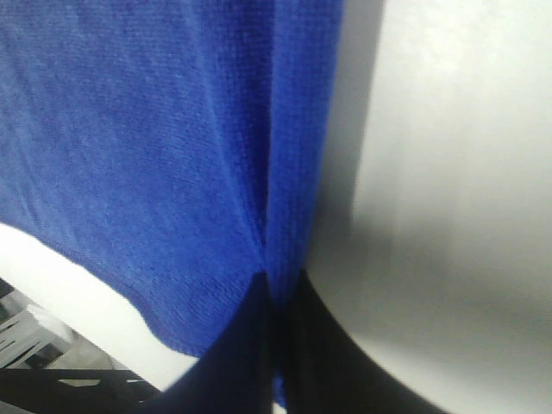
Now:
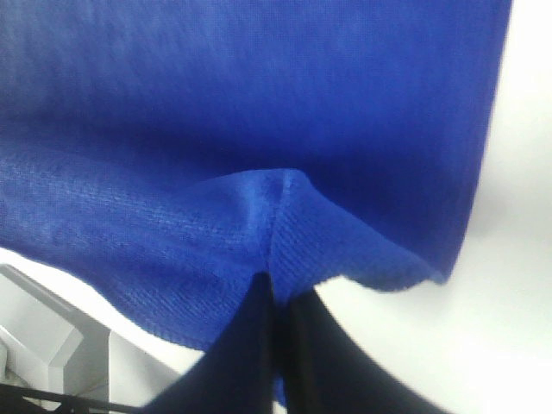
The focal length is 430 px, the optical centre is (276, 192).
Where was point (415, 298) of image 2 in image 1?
[410, 369]
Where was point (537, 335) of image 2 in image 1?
out of view
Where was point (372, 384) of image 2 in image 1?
on the gripper
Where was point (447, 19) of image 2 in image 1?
out of view
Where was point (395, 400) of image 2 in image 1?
on the gripper
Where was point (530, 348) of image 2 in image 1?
out of view
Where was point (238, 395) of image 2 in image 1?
on the gripper
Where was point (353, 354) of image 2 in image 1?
on the gripper
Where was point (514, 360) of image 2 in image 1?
out of view
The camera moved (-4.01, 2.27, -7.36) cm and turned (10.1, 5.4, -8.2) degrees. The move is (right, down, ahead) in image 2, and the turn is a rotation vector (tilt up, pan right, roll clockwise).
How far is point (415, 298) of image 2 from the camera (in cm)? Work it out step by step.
In image 1: (410, 369)
Lens distortion: small
Without the rotation = (410, 369) rotated by (-10.1, -5.4, 8.2) degrees = (344, 476)
Disparity in y = 476 - 298 = 178 px
Pixels from centre = 476 - 192 = 284 px
Depth = (focal length * move down - pixels from centre * move ahead) / disparity = (430 * 2.27 - 284 * (-7.36)) / 178 = (976.1 - (-2090.24)) / 178 = 3066.34 / 178 = 17.2 cm
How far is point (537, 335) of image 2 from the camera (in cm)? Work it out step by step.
In image 1: out of view, so can't triangulate
Depth: about 15.4 cm
